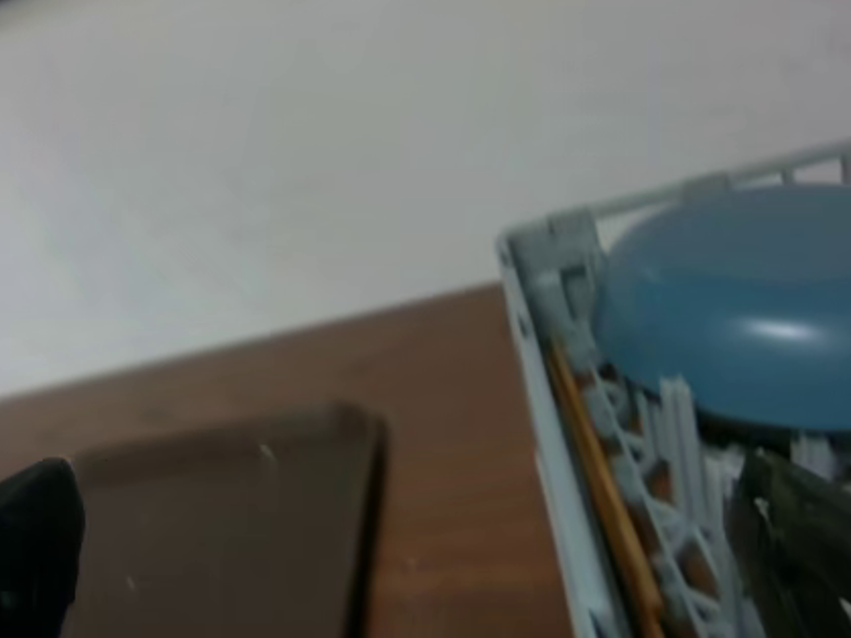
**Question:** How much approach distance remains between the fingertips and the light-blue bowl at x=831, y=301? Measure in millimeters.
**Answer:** 171

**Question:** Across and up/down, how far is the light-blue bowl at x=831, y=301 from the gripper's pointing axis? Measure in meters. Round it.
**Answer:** right 0.18 / down 0.05

